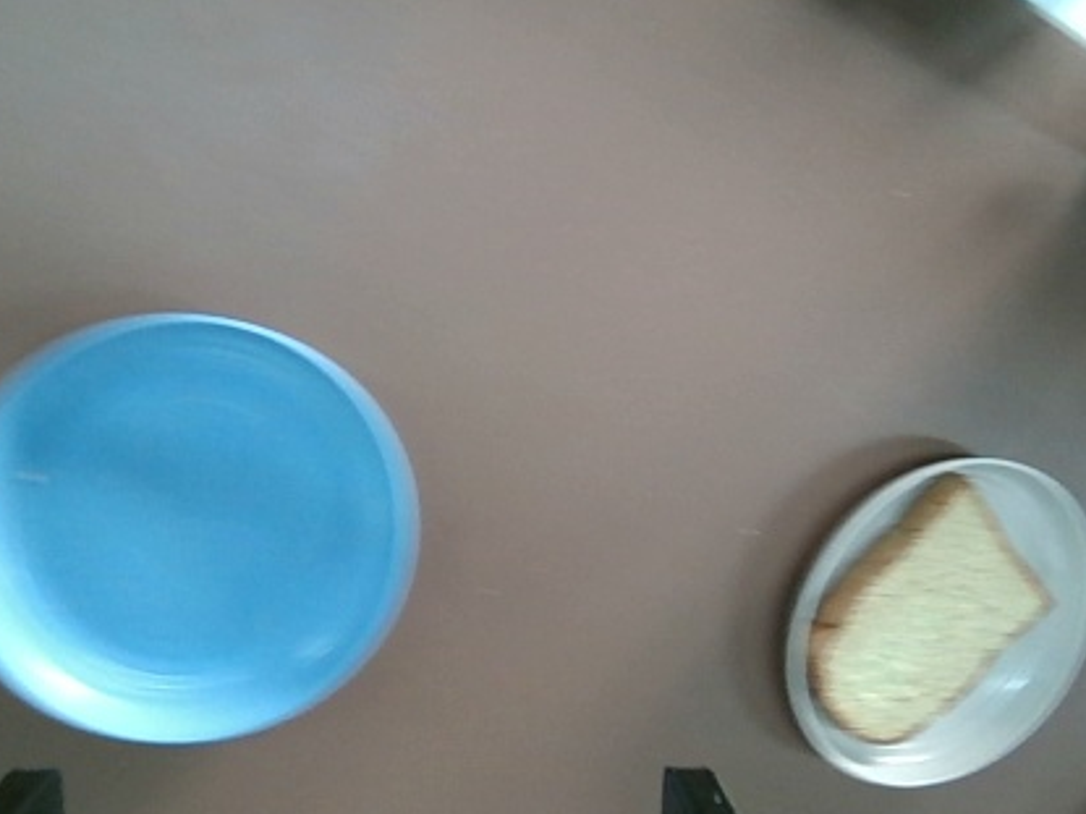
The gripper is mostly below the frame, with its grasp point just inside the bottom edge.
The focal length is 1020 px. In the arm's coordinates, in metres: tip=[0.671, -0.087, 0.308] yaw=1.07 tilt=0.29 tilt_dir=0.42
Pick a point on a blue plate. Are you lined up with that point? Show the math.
Blue plate: at (179, 527)
Spot straight below the gripper: (248, 377)
Gap right in the image ≈ -0.036 m
Gap up in the image ≈ -0.069 m
Image right, in the arm's axes = (cos(yaw), sin(yaw)) = (cos(1.07), sin(1.07)) = (0.480, 0.877)
Image up, in the arm's axes = (-sin(yaw), cos(yaw)) = (-0.877, 0.480)
Move = gap right × image right + gap up × image up = -0.036 × (0.480, 0.877) + (-0.069) × (-0.877, 0.480) = (0.043, -0.065) m
Goal = tip + move = (0.671, -0.087) + (0.043, -0.065) = (0.714, -0.152) m
Length of the move = √(0.043² + (-0.065)²) = 0.078 m
Lined up (within 0.02 m)? 0.078 ≥ 0.02, so no
